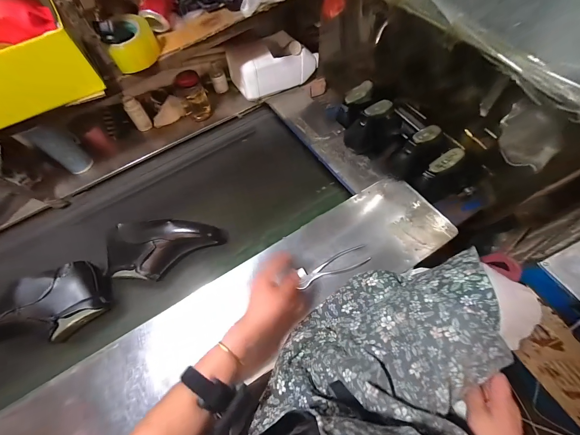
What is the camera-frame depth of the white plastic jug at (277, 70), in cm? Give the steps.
Edge pixels: (231, 80), (318, 53)
Actual size across the view ~ 31.0 cm
Size in the image = sqrt((318 - 231)**2 + (80 - 53)**2) = 91 px
Focal length ~ 260 px
Depth = focal length * actual size / size in the image = 260 * 31.0 / 91 = 88.6 cm
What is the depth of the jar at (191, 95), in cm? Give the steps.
Edge pixels: (181, 71), (205, 120)
Actual size across the view ~ 17.3 cm
Size in the image = sqrt((205 - 181)**2 + (120 - 71)**2) = 55 px
Depth = focal length * actual size / size in the image = 260 * 17.3 / 55 = 81.8 cm
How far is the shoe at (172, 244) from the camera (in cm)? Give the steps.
Edge pixels: (106, 240), (226, 240)
Actual size across the view ~ 29.5 cm
Size in the image = 226 - 106 = 120 px
Depth = focal length * actual size / size in the image = 260 * 29.5 / 120 = 63.9 cm
